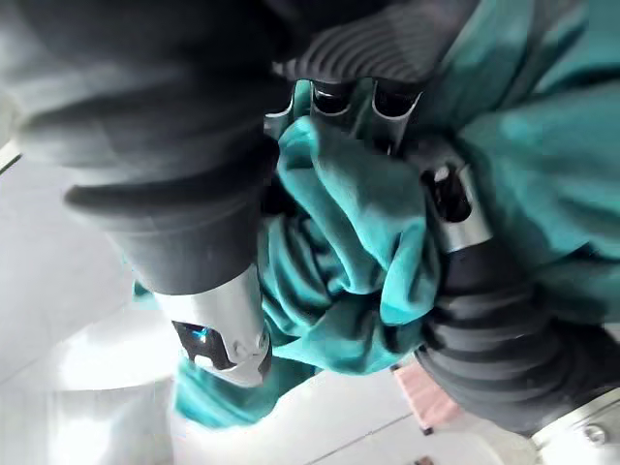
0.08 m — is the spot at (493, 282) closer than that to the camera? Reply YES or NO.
NO

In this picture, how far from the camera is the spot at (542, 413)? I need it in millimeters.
about 125 mm

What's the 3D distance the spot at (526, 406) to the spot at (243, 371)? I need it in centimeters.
about 12.7 cm

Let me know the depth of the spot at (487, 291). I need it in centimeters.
about 11.4 cm

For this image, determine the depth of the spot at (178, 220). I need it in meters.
about 0.048 m

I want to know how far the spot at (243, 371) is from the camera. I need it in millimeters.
about 81 mm

